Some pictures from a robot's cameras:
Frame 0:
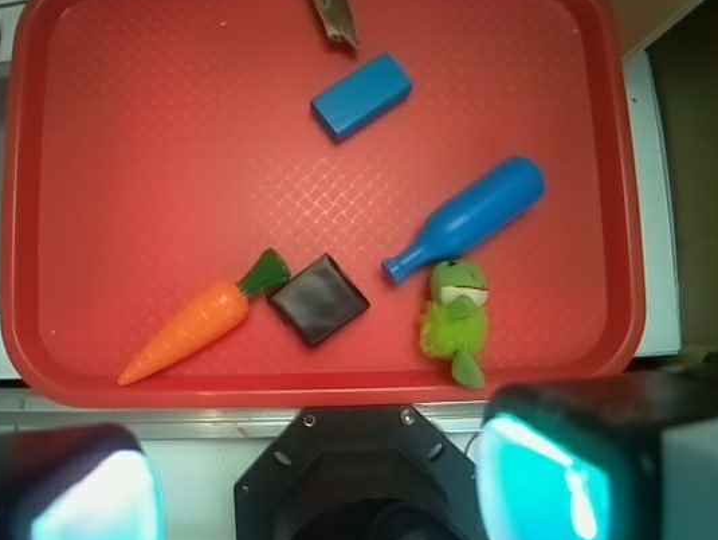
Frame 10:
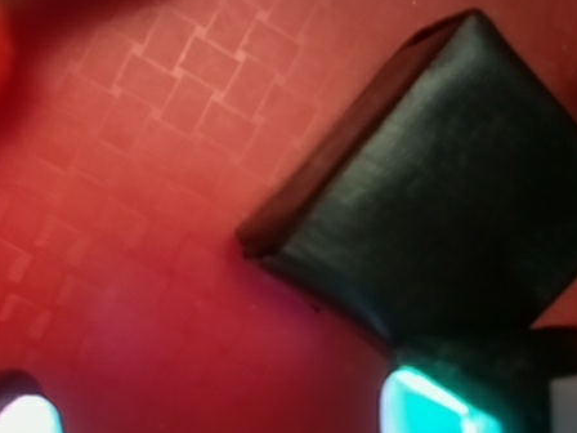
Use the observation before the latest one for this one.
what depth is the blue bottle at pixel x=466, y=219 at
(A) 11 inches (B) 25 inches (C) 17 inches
A
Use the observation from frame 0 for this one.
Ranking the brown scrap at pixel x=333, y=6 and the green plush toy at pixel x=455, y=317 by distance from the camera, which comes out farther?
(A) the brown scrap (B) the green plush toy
A
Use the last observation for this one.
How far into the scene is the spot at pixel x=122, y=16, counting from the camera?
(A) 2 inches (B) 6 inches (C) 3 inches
C
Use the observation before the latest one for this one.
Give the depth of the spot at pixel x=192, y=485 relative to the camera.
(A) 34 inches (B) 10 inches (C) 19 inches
B
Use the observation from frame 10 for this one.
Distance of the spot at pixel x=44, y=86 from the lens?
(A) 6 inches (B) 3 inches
B
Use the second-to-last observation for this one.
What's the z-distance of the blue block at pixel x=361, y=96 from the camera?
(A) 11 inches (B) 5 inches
A
